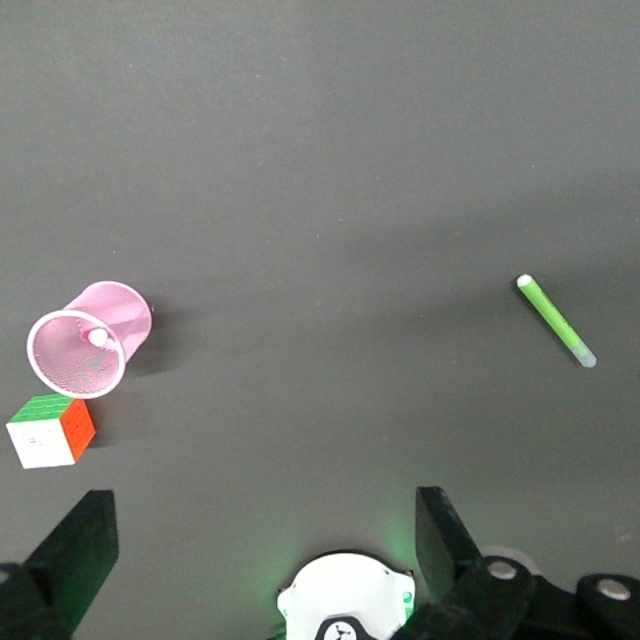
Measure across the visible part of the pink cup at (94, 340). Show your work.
True size: about 12.6 cm
Endpoints: (40, 377), (148, 305)
Apparent size = sqrt((148 - 40)^2 + (377 - 305)^2) = 130 px
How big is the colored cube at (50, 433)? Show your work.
True size: about 8.0 cm
Endpoints: (47, 395), (54, 466)
Apparent size = sqrt((54 - 47)^2 + (466 - 395)^2) = 71 px
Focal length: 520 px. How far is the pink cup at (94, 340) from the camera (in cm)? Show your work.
Distance = focal length * true size / apparent size = 520 * 12.6 / 130 = 50.4 cm
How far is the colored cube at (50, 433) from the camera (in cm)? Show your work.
Distance = focal length * true size / apparent size = 520 * 8.0 / 71 = 58.6 cm
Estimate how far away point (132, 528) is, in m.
0.677
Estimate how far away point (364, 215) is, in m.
0.507
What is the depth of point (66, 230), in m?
0.524
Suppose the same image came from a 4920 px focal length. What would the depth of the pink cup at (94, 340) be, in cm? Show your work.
Distance = focal length * true size / apparent size = 4920 * 12.6 / 130 = 476.9 cm
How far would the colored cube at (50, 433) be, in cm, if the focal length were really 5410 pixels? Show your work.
Distance = focal length * true size / apparent size = 5410 * 8.0 / 71 = 609.6 cm
